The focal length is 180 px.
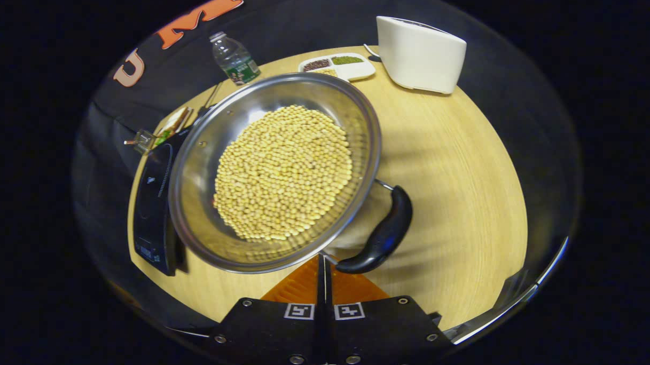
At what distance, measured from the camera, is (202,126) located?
20.3 centimetres

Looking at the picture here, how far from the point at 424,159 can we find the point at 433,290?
17.8cm

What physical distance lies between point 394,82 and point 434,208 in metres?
0.258

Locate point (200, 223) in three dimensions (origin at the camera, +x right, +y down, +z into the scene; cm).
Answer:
(-16.3, 6.1, 17.4)

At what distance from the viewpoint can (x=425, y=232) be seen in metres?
0.154

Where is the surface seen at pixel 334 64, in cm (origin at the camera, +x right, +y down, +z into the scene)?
(2.2, -28.3, 28.0)

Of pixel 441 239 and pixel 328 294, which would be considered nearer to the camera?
pixel 328 294

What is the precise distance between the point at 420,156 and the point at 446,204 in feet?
0.241

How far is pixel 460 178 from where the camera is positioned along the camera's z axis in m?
0.165

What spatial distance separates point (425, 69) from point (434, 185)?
0.190m

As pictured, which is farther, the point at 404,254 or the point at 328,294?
the point at 404,254

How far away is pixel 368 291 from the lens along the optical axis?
0.264 feet

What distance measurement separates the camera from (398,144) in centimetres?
20.0

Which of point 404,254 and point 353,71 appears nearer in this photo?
point 404,254

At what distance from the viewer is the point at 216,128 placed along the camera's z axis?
0.711ft

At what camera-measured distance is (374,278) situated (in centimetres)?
14.8

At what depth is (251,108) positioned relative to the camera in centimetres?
22.5

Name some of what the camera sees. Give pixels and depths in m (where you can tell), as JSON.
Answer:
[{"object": "steel pot", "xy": [203, 164], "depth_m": 0.219}, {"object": "black induction cooktop", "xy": [153, 201]}, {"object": "white toaster-like appliance", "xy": [420, 52]}, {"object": "water bottle", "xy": [234, 58]}]
